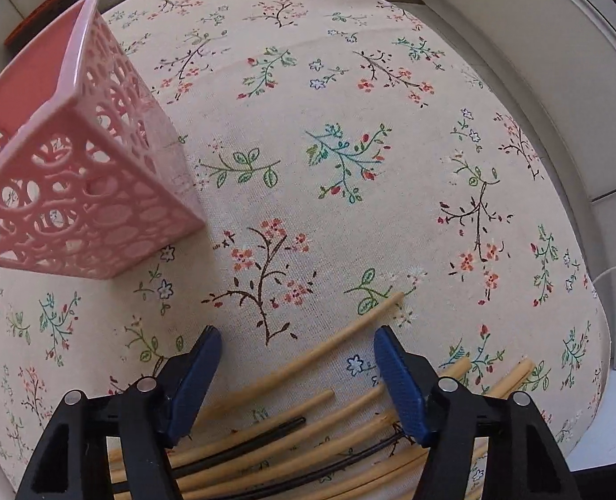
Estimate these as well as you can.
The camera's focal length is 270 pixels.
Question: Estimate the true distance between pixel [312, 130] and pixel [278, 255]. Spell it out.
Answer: Seven centimetres

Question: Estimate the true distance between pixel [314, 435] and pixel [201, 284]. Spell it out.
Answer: Nine centimetres

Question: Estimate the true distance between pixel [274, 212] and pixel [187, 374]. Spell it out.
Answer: Eight centimetres

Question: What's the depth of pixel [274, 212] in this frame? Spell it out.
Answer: Thirteen centimetres

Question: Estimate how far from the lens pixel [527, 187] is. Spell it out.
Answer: Fourteen centimetres

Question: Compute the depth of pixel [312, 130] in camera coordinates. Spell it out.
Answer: Fourteen centimetres

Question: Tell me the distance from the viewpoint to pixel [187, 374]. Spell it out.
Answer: Eight centimetres

